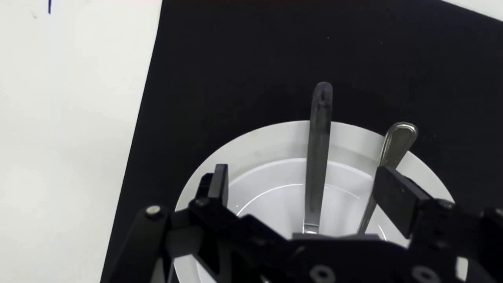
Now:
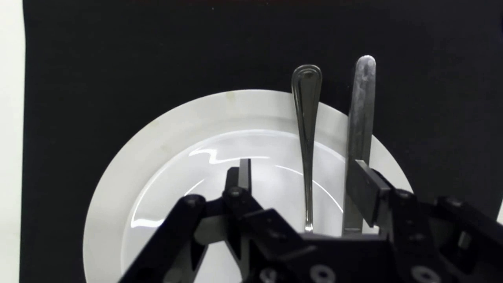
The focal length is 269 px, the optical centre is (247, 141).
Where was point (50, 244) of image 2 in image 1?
[142, 200]
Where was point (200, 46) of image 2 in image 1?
[306, 69]
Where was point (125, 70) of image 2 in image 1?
[234, 77]
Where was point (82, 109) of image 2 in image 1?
[190, 102]
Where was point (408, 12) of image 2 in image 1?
out of view
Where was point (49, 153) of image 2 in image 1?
[156, 131]
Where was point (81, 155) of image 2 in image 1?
[181, 138]
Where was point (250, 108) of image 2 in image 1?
[339, 139]
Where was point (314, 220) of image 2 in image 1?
hidden
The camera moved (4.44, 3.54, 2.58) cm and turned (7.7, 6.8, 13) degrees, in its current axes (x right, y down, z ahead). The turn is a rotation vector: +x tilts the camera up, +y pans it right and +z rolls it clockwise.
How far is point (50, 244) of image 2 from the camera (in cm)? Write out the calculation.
In image 1: (142, 200)
Lens distortion: small
Corrected for the turn = (142, 200) rotated by (-7.7, -6.8, -13) degrees = (120, 272)
Shift in x = 120 - 50 = 70 px
Pixels from centre = 120 - 247 = -127 px
Depth = (focal length * move right - pixels from centre * move ahead) / shift = (269 * 4.44 - (-127) * 2.58) / 70 = (1194.36 - (-327.66)) / 70 = 1522.02 / 70 = 21.7 cm
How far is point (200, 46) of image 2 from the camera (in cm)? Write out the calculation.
In image 1: (306, 69)
Lens distortion: small
Corrected for the turn = (306, 69) rotated by (-7.7, -6.8, -13) degrees = (259, 100)
Shift in x = 259 - 200 = 59 px
Pixels from centre = 259 - 247 = 12 px
Depth = (focal length * move right - pixels from centre * move ahead) / shift = (269 * 4.44 - 12 * 2.58) / 59 = (1194.36 - 30.96) / 59 = 1163.4 / 59 = 19.7 cm
